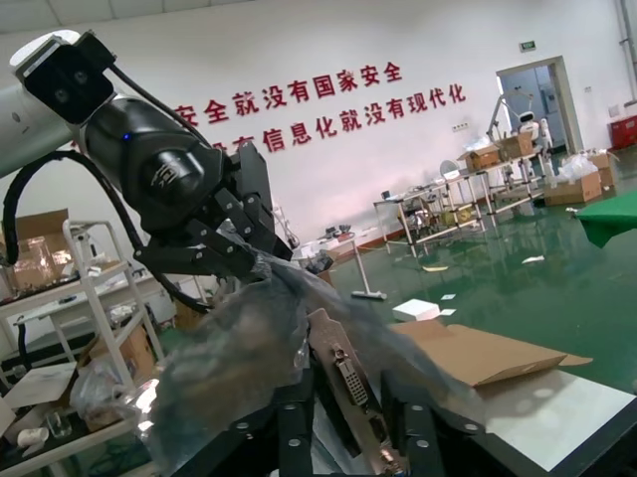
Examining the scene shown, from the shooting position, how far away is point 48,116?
0.34 metres

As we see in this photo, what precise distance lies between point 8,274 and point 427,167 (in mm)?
4892

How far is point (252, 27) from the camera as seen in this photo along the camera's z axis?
455.4 centimetres

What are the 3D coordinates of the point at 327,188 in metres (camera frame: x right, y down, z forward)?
(0.091, -0.668, 4.964)

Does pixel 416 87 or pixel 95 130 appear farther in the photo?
pixel 416 87

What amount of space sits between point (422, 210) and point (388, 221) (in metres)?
0.50

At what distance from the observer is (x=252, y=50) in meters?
4.57

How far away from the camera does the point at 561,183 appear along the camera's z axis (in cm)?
449.3

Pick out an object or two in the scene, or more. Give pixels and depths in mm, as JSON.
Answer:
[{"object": "graphics card", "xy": [344, 374], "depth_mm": 180}]

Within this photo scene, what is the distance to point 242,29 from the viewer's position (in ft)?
14.83

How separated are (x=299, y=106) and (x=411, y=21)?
2028 mm

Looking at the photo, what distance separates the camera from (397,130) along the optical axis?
5253mm

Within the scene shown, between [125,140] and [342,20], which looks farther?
[342,20]

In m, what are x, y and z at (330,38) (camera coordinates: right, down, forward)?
(0.128, -2.549, 4.868)

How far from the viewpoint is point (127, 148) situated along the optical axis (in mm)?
280

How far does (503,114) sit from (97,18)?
210.22 inches

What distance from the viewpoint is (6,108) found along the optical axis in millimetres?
328

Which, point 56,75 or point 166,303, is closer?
point 56,75
